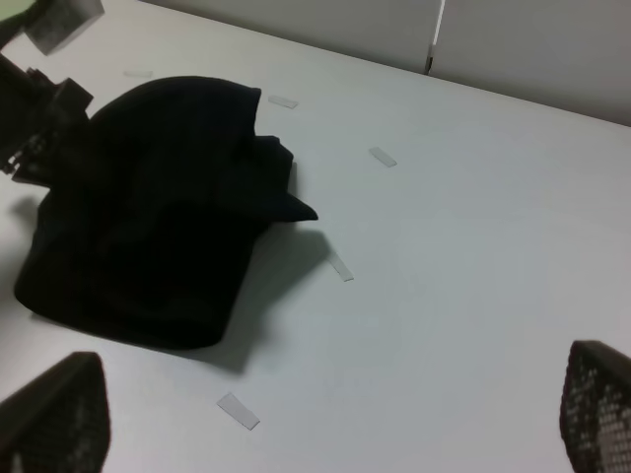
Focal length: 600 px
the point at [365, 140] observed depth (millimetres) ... 608
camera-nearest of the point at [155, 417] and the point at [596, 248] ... point at [155, 417]
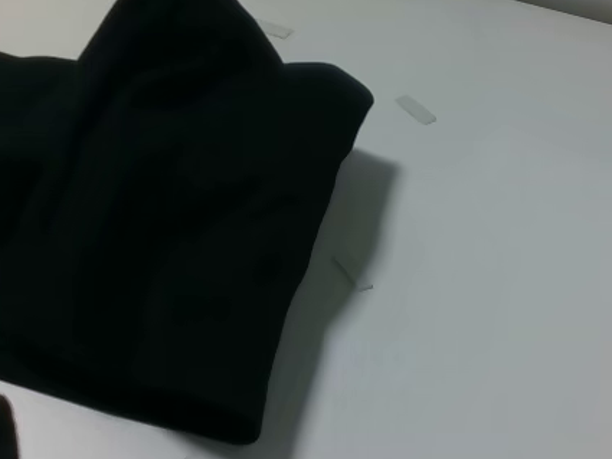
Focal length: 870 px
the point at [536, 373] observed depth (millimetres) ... 451
